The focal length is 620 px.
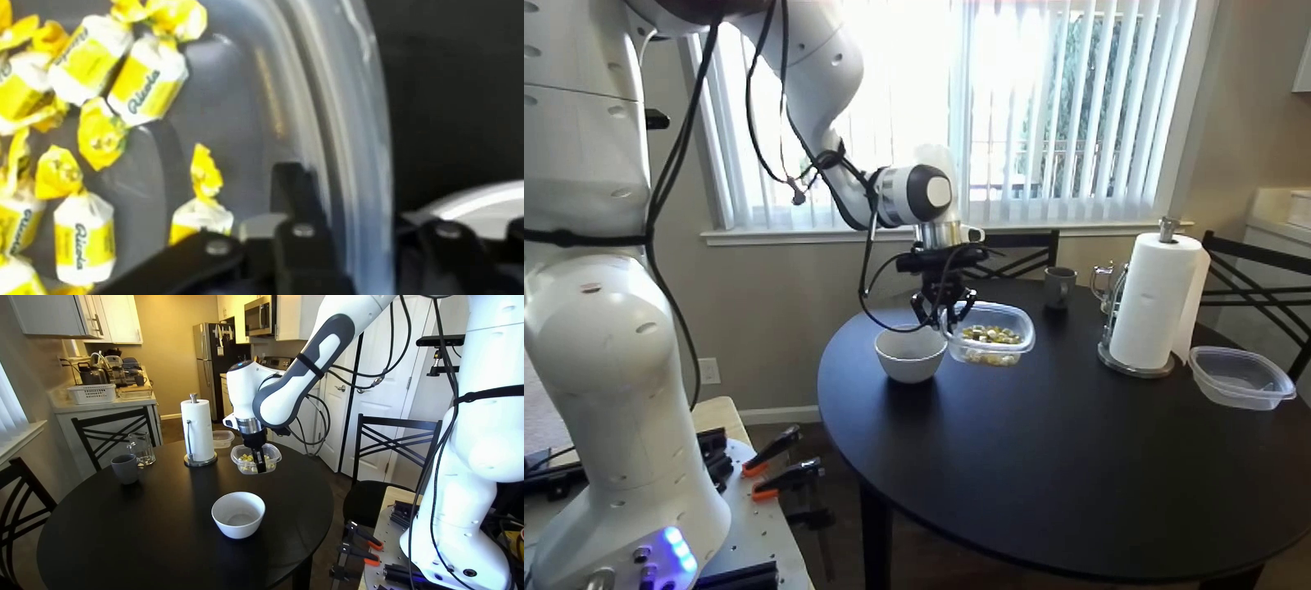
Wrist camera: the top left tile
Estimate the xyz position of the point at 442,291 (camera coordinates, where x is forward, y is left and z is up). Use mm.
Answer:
(103, -29, -23)

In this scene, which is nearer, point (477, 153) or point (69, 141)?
point (69, 141)

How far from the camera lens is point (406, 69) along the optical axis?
0.999 ft

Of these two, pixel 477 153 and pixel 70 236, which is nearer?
pixel 70 236

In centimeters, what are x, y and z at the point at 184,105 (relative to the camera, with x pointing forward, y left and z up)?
(20.4, 2.6, 1.4)

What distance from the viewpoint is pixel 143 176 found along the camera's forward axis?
209mm

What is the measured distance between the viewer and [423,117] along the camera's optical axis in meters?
0.308

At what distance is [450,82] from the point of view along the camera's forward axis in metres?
0.305

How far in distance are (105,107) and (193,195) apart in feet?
0.138

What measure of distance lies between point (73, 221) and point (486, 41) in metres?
0.209

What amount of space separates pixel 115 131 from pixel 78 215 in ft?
0.098

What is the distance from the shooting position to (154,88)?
19.2cm

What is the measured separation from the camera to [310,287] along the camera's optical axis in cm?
10.2

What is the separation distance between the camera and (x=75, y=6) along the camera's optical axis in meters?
0.195

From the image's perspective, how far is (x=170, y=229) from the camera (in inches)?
8.36

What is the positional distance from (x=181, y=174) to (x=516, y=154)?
0.180 metres

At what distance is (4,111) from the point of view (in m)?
0.188

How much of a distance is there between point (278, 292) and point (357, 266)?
4.3 cm

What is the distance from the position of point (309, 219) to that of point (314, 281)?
33 mm

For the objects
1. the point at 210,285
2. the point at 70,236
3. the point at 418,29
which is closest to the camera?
the point at 210,285

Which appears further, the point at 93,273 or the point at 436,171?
the point at 436,171

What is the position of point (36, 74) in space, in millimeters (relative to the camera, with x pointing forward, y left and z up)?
(189, 71, 23)

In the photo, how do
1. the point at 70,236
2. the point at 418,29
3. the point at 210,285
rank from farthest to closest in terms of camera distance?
1. the point at 418,29
2. the point at 70,236
3. the point at 210,285
